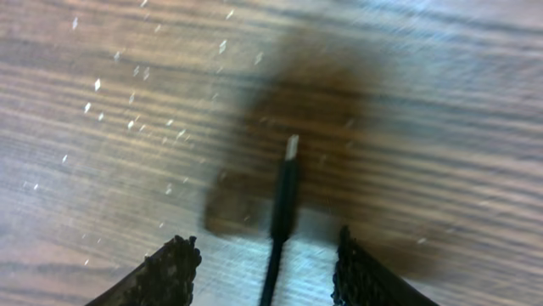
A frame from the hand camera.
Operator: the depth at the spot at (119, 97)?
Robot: approximately 10.5 cm
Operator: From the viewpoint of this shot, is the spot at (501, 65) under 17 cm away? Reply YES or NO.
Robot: YES
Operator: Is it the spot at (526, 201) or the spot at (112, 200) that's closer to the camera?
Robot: the spot at (526, 201)
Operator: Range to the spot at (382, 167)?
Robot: approximately 8.9 cm
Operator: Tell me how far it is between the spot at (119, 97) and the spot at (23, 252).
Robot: approximately 10.4 cm
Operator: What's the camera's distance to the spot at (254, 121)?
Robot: approximately 9.5 cm
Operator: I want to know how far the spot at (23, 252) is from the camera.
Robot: approximately 13.8 cm
